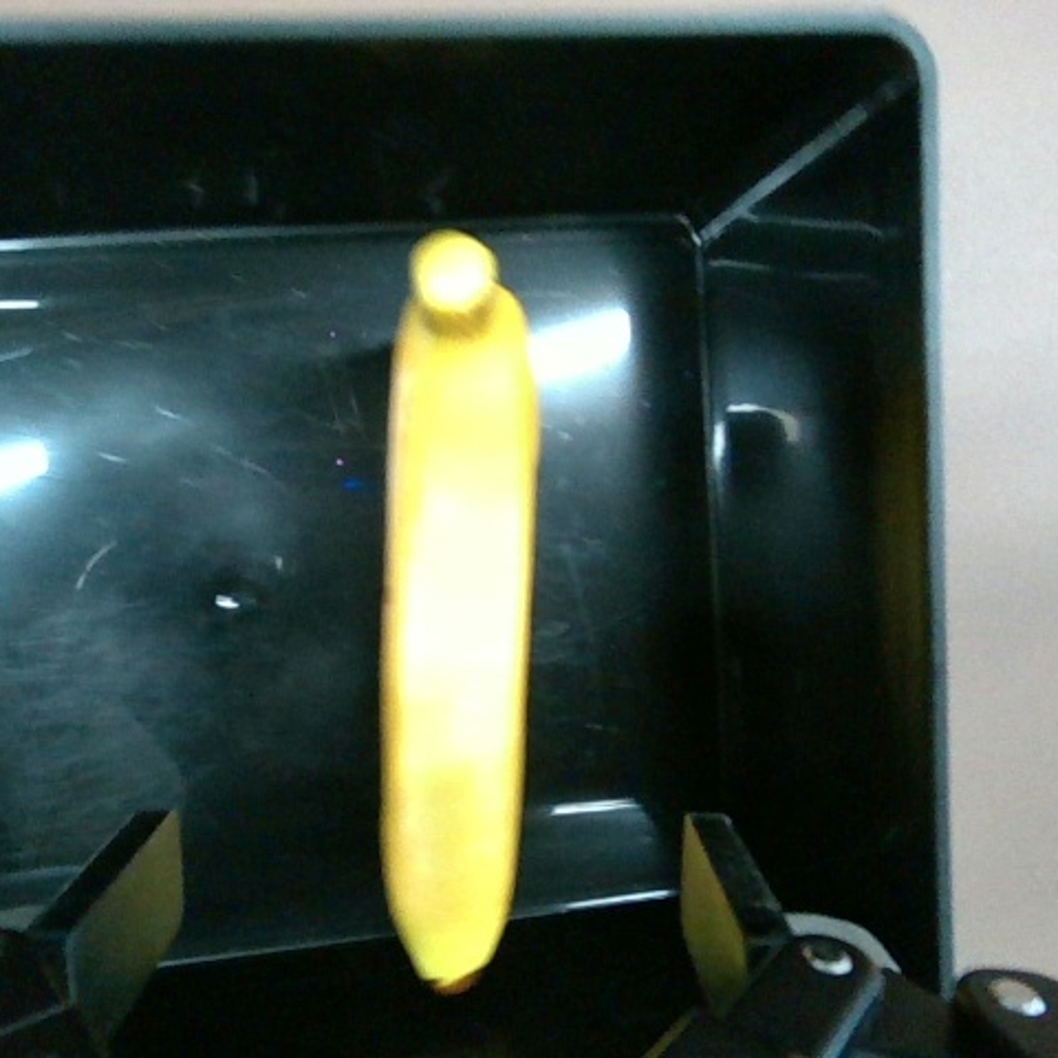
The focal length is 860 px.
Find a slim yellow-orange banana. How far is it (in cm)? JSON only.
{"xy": [463, 618], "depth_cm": 22.5}
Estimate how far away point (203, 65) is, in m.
0.16
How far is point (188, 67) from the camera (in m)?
0.16
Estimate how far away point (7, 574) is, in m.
0.24
